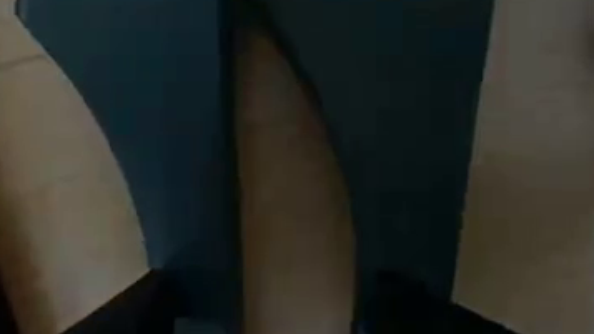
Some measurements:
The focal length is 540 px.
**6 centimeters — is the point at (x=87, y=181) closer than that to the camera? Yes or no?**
no

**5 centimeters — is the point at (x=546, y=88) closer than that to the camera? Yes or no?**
no

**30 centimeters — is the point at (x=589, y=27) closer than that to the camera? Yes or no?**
yes

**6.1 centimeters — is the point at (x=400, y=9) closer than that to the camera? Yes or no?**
no

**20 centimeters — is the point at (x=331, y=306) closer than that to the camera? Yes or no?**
yes

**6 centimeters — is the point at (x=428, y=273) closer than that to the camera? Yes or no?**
no

